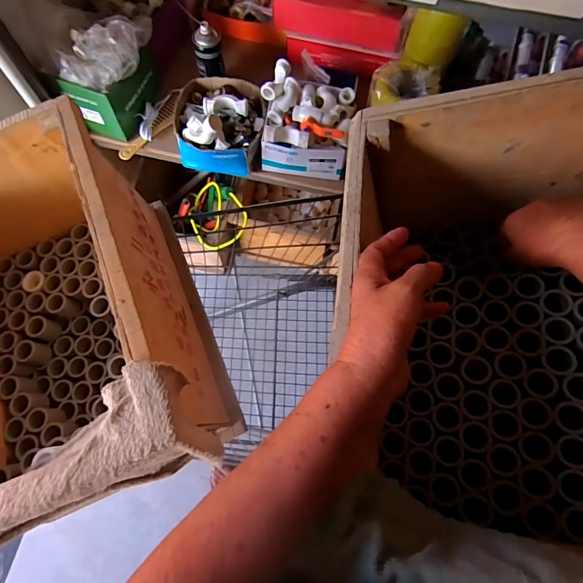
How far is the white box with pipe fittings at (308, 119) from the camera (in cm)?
90.3
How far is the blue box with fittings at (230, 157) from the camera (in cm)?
88.7
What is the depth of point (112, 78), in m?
0.822
